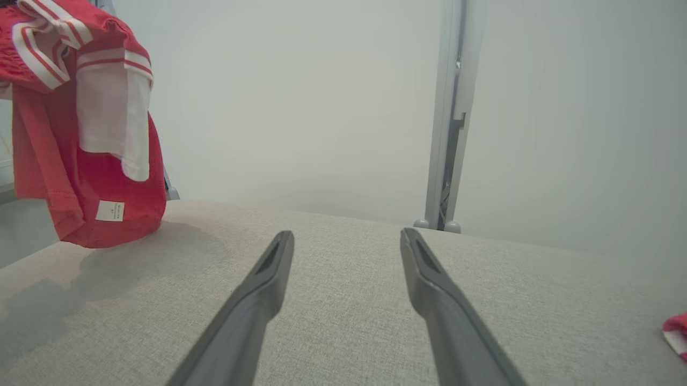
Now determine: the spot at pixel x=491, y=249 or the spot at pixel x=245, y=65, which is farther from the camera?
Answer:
The spot at pixel x=245, y=65
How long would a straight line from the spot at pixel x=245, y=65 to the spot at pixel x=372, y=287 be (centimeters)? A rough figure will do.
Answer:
About 67cm
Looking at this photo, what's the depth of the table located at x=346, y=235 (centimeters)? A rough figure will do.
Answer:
About 37cm
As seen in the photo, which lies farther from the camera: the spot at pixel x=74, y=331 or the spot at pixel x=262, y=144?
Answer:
The spot at pixel x=262, y=144
